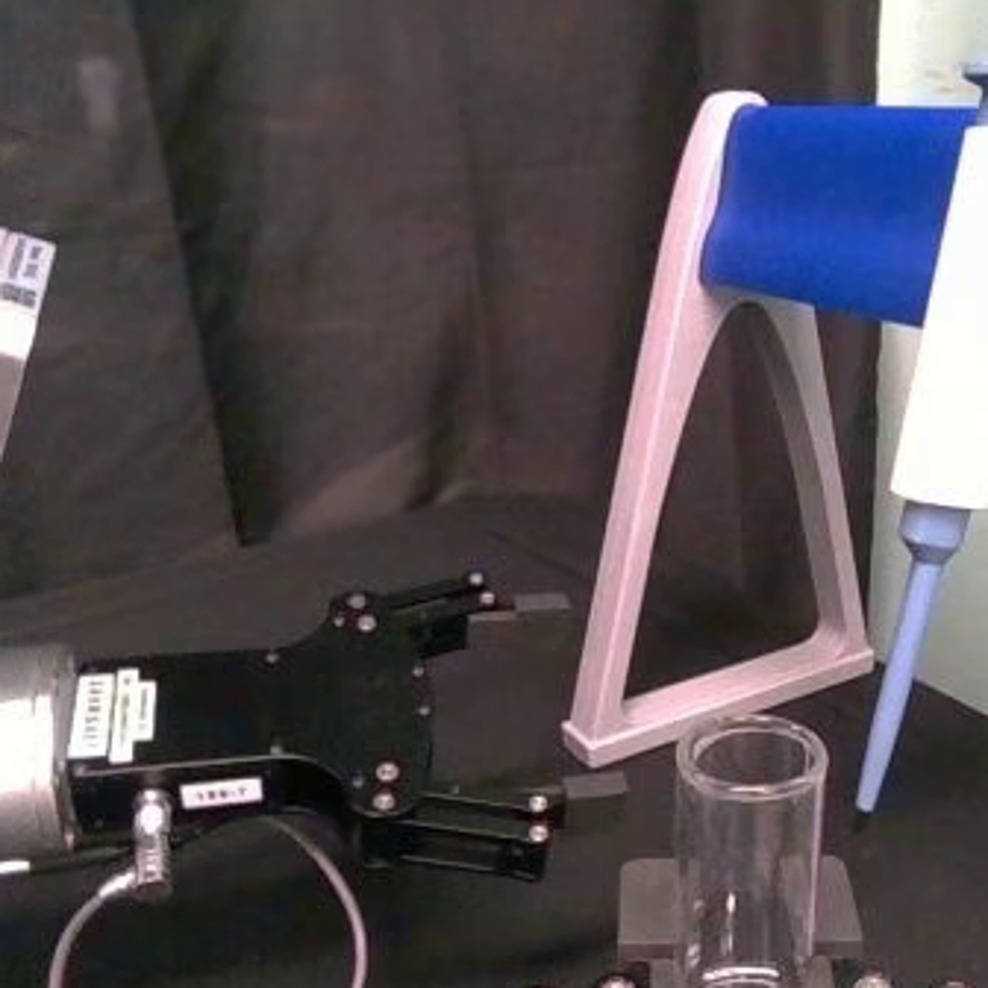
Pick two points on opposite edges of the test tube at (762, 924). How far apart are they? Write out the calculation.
Real span ≈ 1.8 cm
Endpoints: (674, 924), (815, 925)
Apparent span = √((815 - 674)² + (925 - 924)²) = 141 px
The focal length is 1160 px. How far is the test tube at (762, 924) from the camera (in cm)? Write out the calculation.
Depth = focal length × real span / apparent span = 1160 × 1.8 / 141 = 14.8 cm
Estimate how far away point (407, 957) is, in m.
0.403
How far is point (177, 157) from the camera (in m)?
0.670
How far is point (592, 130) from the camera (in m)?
0.766
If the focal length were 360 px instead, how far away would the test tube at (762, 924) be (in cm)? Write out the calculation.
Depth = focal length × real span / apparent span = 360 × 1.8 / 141 = 4.6 cm
